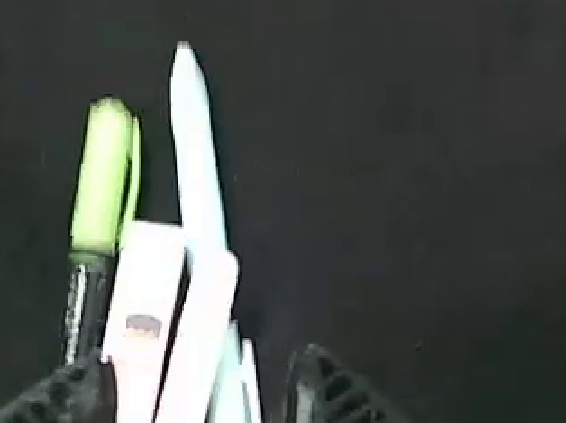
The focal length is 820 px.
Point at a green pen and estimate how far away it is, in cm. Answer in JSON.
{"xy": [109, 166], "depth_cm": 22.8}
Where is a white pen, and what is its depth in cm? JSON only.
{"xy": [233, 413], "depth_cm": 22.0}
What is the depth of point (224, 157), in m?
0.238
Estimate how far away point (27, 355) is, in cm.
22.7
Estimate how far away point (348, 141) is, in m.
0.239
